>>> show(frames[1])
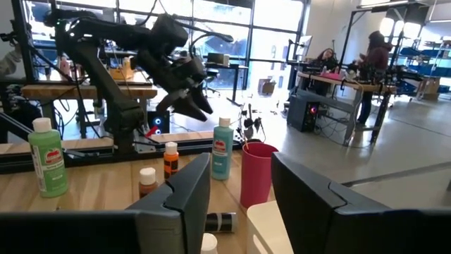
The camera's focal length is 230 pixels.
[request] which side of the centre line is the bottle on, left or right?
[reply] left
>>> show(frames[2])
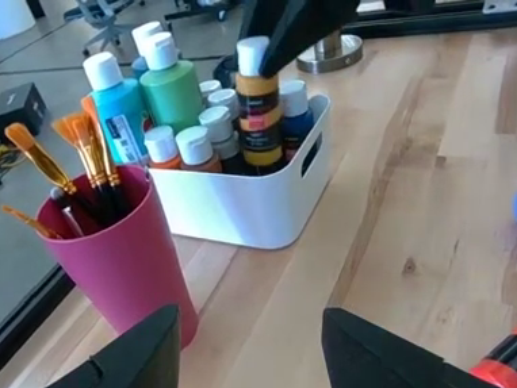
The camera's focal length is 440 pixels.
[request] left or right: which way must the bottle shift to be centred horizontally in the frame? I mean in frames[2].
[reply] right
